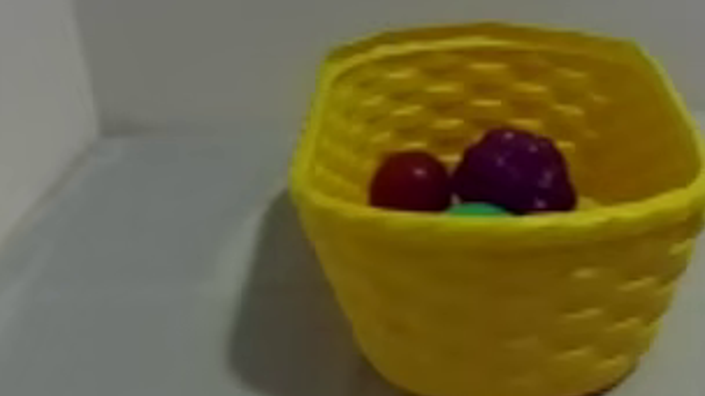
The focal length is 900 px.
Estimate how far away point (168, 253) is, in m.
0.573
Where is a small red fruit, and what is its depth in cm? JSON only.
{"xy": [413, 186], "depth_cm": 52.1}
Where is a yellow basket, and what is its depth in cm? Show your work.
Pixel: (504, 306)
Edges: (291, 190), (691, 240)
Apparent span = sqrt((691 - 291)^2 + (240 - 190)^2) = 403 px
Real span ≈ 17.3 cm
Distance from the camera = focal length * real span / apparent span = 900 * 17.3 / 403 = 38.6 cm
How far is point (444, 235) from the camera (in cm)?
35.6
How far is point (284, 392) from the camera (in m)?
0.447
